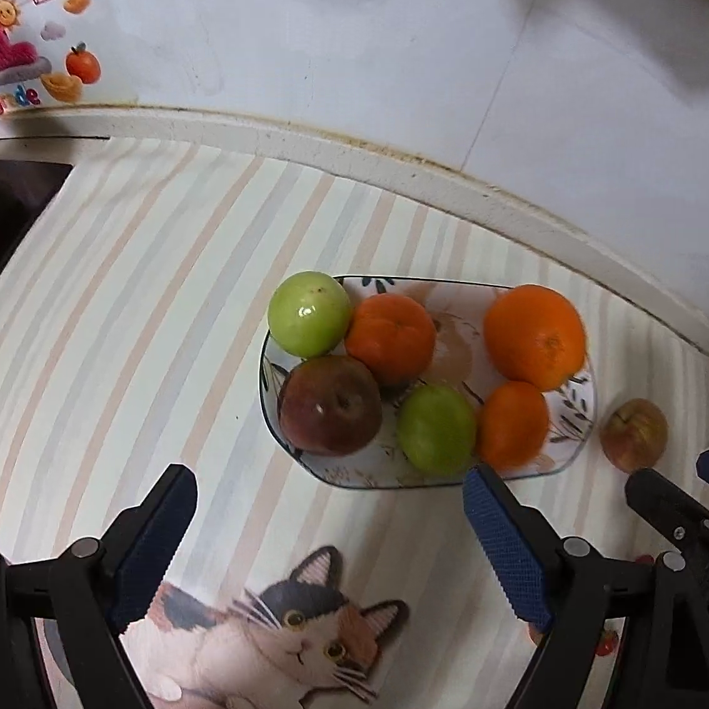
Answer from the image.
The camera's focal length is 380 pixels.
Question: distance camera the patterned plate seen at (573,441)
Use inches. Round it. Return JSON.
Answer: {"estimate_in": 10}

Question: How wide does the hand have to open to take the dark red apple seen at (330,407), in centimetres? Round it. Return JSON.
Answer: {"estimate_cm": 6}

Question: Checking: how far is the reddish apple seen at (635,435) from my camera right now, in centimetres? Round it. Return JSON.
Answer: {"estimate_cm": 24}

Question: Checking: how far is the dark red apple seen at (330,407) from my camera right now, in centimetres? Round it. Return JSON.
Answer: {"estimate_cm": 21}

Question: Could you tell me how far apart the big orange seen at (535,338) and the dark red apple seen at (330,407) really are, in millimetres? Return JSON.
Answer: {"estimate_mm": 146}

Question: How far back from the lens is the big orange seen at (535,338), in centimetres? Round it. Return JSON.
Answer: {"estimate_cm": 23}

